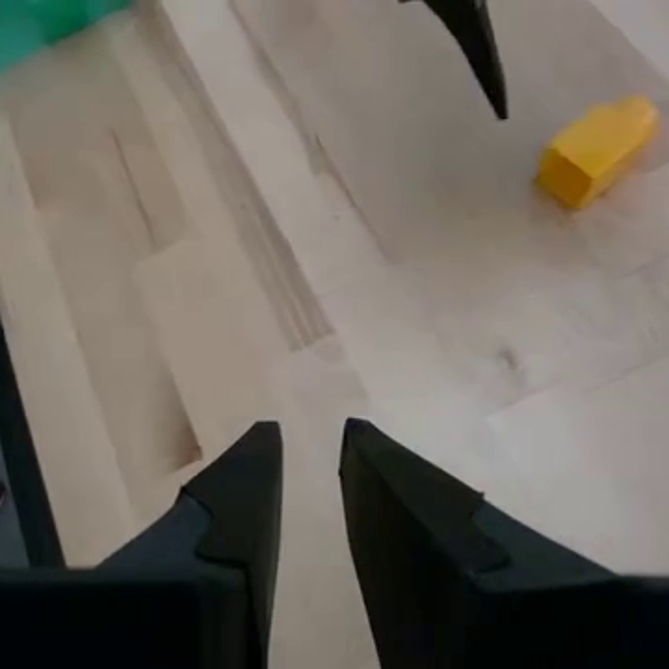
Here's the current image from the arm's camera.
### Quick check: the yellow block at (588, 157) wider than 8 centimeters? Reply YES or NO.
NO.

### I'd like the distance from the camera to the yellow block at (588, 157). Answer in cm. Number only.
30.3

